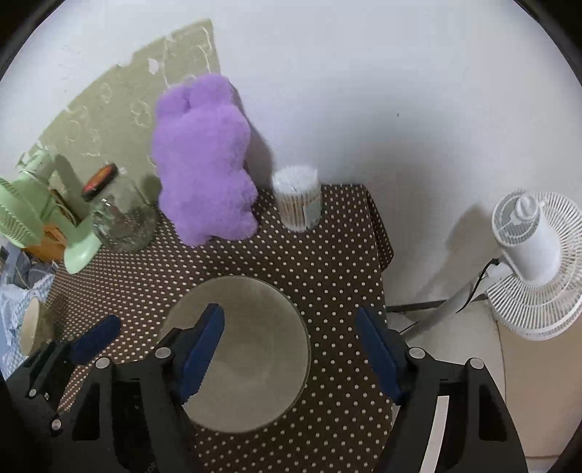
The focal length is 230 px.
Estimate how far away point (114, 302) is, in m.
0.26
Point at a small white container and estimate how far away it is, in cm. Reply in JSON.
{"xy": [295, 184], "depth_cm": 24.0}
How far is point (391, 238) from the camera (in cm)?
46.3
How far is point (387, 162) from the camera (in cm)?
30.9
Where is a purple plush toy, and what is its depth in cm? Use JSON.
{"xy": [200, 138], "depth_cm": 20.9}
